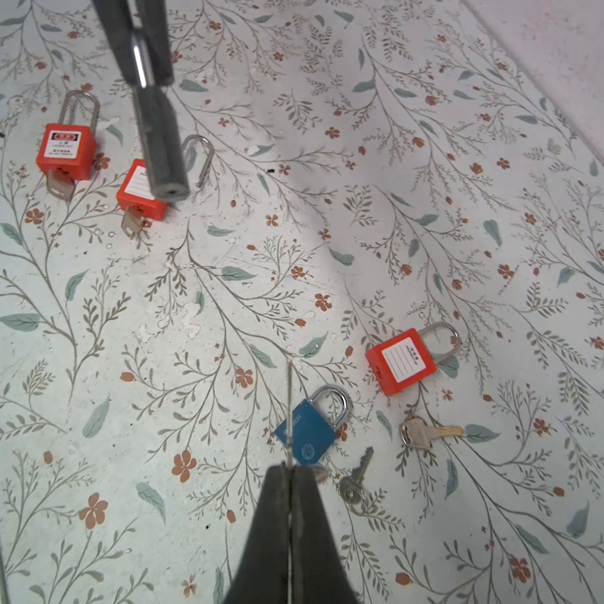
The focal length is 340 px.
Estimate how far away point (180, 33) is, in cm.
41.9
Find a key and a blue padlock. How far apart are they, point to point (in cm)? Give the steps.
Key: pixel (417, 431), depth ≈ 27.8 cm
Blue padlock: pixel (316, 435), depth ≈ 25.9 cm
Offset across the image ≈ 8.4 cm
Depth offset = 27.8 - 25.9 = 1.9 cm
Straight-line distance = √(offset across the image² + depth offset²) = √(8.4² + 1.9²) = 8.6 cm
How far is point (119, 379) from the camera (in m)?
0.27
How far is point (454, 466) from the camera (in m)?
0.28
